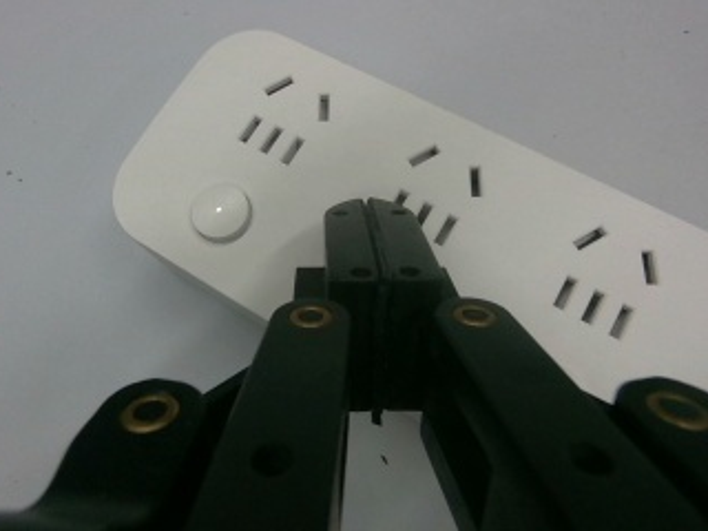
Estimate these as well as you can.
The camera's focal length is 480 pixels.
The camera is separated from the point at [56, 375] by 13.6cm.
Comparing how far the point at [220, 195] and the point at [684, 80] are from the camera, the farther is the point at [684, 80].
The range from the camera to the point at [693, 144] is 15.0cm.
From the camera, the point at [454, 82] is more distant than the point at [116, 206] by 4.2cm.
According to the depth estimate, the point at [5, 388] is 13.5cm from the camera.
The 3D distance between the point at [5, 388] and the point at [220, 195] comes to 9.0cm.
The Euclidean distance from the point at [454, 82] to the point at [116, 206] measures 11.1cm.
